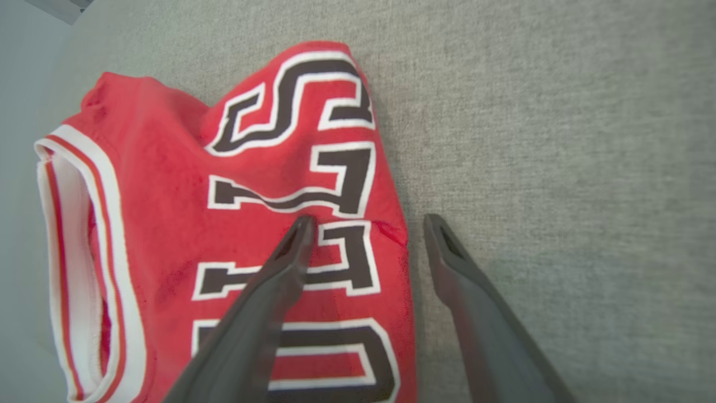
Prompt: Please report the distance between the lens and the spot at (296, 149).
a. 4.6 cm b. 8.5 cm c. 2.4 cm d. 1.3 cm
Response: b. 8.5 cm

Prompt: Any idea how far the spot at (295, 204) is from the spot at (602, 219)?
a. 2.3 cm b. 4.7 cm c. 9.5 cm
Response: c. 9.5 cm

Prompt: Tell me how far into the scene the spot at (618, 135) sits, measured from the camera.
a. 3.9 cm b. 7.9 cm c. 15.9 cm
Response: b. 7.9 cm

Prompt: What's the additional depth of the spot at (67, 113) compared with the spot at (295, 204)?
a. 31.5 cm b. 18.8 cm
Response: b. 18.8 cm

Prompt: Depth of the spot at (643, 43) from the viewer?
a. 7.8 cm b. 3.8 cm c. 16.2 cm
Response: a. 7.8 cm

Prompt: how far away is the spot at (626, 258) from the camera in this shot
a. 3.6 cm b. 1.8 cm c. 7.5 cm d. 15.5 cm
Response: c. 7.5 cm

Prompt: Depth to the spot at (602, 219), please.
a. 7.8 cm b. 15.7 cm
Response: a. 7.8 cm

